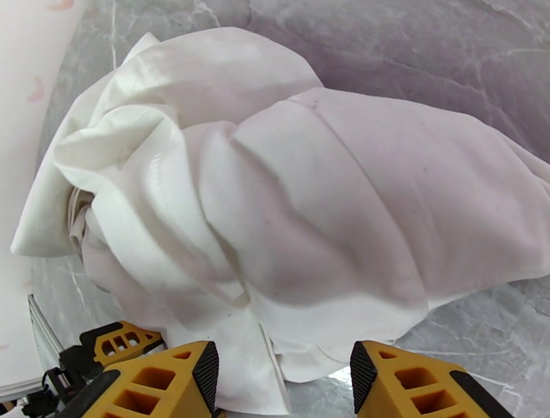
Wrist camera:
What's the depth of the point at (71, 105) in this frame?

30.7 centimetres.

Check whether the distance from the camera to the point at (108, 97) exceeds 8 centimetres.

yes

What is the distance between the camera and the point at (159, 82)?

Depth: 12.5 centimetres.

In terms of distance to the camera, which is greater: the point at (339, 379) or the point at (74, 38)?

The point at (74, 38) is further away.

quick q: the point at (94, 314) under 50 centimetres from the cam?

yes

